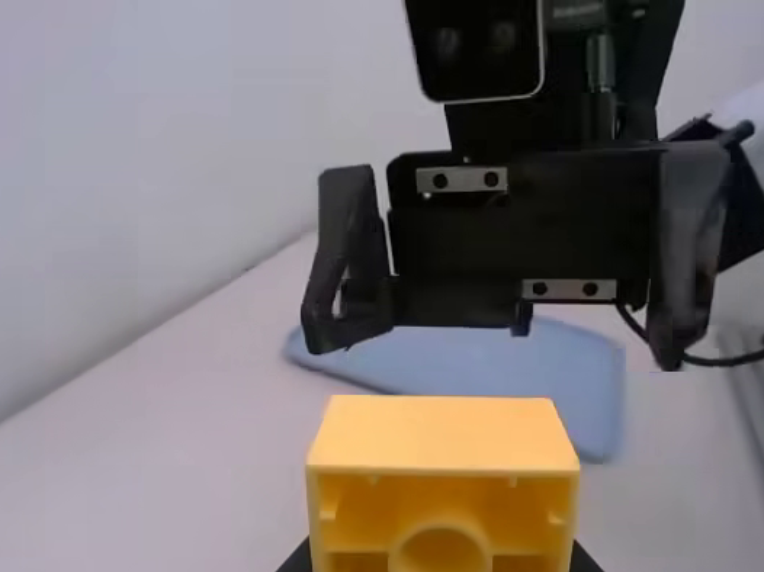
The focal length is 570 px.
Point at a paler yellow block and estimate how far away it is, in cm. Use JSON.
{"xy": [440, 497], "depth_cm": 6.7}
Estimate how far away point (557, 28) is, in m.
0.174
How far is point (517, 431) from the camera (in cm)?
7.1
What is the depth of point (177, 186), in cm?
62.5
